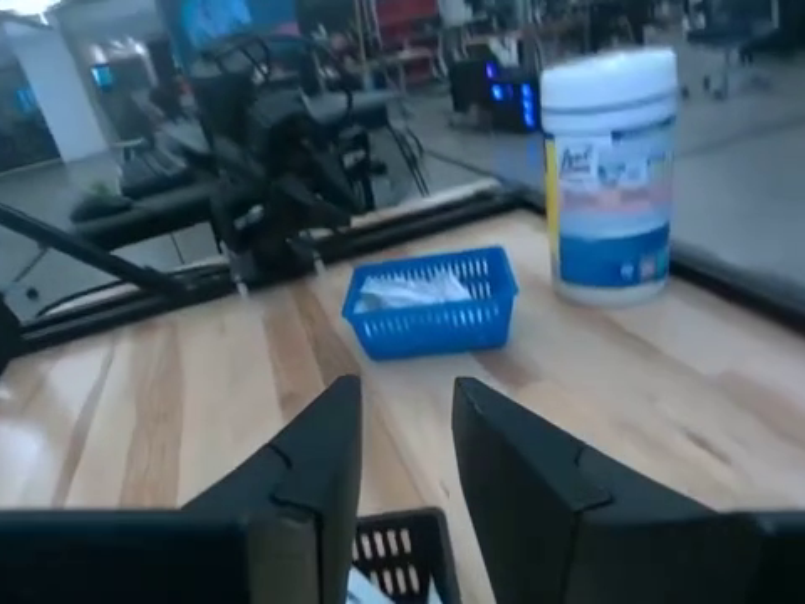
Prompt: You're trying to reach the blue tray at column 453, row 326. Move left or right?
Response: right

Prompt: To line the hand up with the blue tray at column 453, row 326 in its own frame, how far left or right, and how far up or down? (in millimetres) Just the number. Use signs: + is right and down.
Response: [69, 125]

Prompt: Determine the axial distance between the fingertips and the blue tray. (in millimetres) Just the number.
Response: 338

